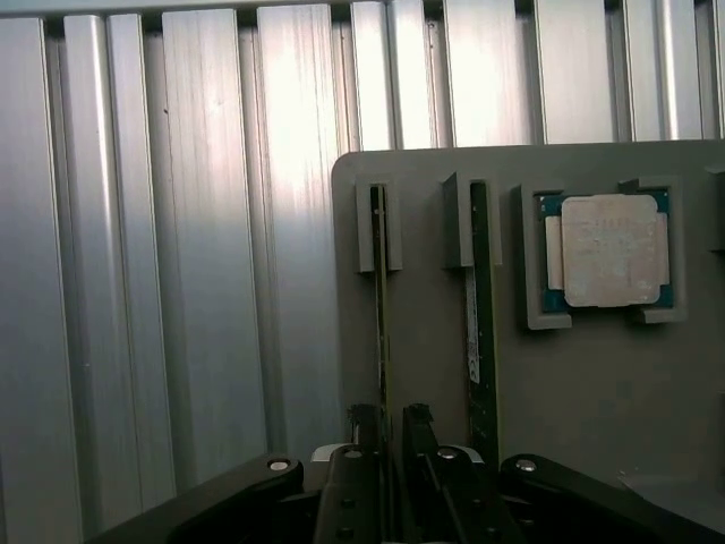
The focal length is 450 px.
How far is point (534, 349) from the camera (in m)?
0.183
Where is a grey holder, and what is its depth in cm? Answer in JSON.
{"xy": [590, 385], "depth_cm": 18.4}
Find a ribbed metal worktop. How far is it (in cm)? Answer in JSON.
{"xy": [203, 249], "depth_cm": 18.7}
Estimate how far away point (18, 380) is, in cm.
18.4
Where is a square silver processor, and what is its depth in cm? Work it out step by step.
Location: (608, 249)
Endpoints: (610, 195), (613, 306)
Size in the image = √((613 − 610)² + (306 − 195)²) = 111 px
Physical size ≈ 4.3 cm
Distance from the camera = focal length × physical size ÷ size in the image = 450 × 4.3 ÷ 111 = 17.4 cm
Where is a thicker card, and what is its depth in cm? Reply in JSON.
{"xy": [484, 340], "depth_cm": 16.3}
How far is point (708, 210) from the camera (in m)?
0.186
